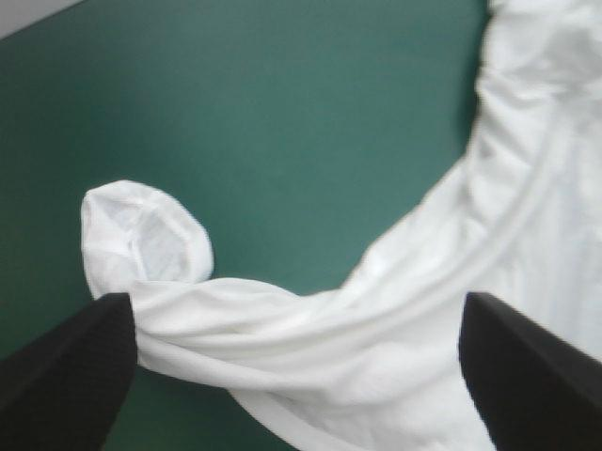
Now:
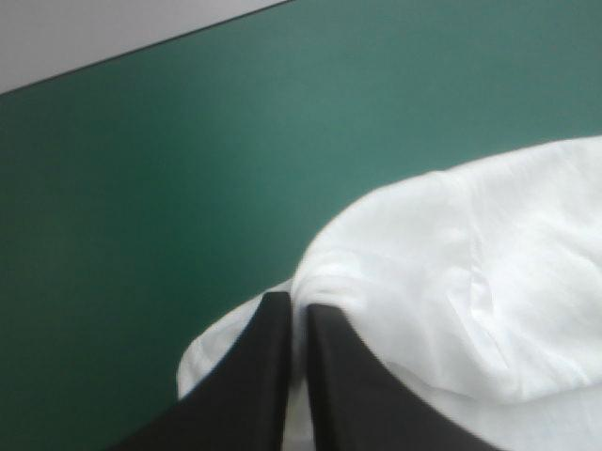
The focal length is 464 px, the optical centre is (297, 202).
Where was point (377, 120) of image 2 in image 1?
[246, 23]
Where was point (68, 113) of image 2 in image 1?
[42, 42]
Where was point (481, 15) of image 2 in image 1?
out of view
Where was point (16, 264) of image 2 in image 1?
[33, 137]
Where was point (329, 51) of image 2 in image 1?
out of view
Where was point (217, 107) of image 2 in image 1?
[143, 26]
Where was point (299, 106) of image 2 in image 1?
[196, 20]
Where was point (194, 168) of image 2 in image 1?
[135, 66]
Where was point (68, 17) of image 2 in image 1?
out of view
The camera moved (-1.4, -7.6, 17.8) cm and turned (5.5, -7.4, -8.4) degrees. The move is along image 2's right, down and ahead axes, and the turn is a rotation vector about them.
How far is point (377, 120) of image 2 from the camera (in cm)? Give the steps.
Same point in image 1: (246, 23)
Lens distortion: small
Corrected for the turn = (246, 23) rotated by (-5.5, 7.4, 8.4) degrees = (329, 72)
Disparity in x = 329 − 377 = -48 px
Pixels from centre = 329 − 297 = 32 px
Depth = (focal length × move right − pixels from centre × move ahead) ÷ disparity = (464 × (-1.4) − 32 × 17.8) ÷ (-48) = (-649.6 − 569.6) ÷ (-48) = -1219.2 ÷ (-48) = 25.4 cm
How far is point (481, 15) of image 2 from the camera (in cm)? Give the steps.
Same point in image 1: out of view, so can't triangulate
Depth ≈ 27.9 cm
